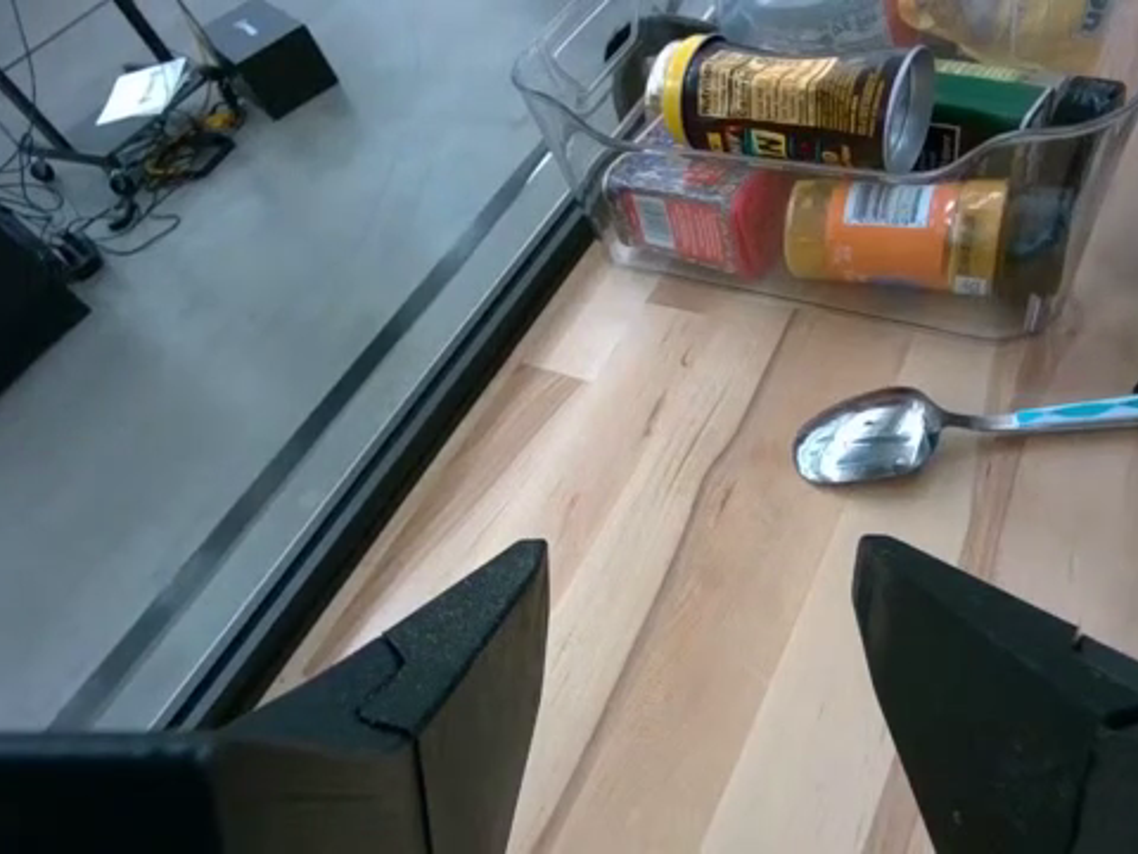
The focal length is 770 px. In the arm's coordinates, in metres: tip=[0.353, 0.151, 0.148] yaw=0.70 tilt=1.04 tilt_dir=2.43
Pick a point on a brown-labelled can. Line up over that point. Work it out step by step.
Brown-labelled can: at (833, 110)
Where the gripper would land: (806, 823)
Gap right in the image ≈ 0.051 m
Gap up in the image ≈ 0.236 m
Image right, in the arm's axes = (cos(yaw), sin(yaw)) = (cos(0.70), sin(0.70)) = (0.765, 0.644)
Image up, in the arm's axes = (-sin(yaw), cos(yaw)) = (-0.644, 0.765)
Move = gap right · image right + gap up · image up = 0.051 · (0.765, 0.644) + 0.236 · (-0.644, 0.765) = (-0.113, 0.213) m
Target = tip + move = (0.353, 0.151) + (-0.113, 0.213) = (0.240, 0.364) m
Length of the move = √((-0.113)² + 0.213²) = 0.241 m
Lined up already (within 0.02 m)? 0.241 ≥ 0.02, so no
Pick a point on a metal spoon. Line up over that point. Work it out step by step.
Metal spoon: at (871, 440)
Where the gripper would land: (806, 823)
Gap right in the image ≈ 0.044 m
Gap up in the image ≈ 0.134 m
Image right, in the arm's axes = (cos(yaw), sin(yaw)) = (cos(0.70), sin(0.70)) = (0.765, 0.644)
Image up, in the arm's axes = (-sin(yaw), cos(yaw)) = (-0.644, 0.765)
Move = gap right · image right + gap up · image up = 0.044 · (0.765, 0.644) + 0.134 · (-0.644, 0.765) = (-0.053, 0.131) m
Target = tip + move = (0.353, 0.151) + (-0.053, 0.131) = (0.300, 0.282) m
Length of the move = √((-0.053)² + 0.131²) = 0.141 m
Lined up already (within 0.02 m)? 0.141 ≥ 0.02, so no
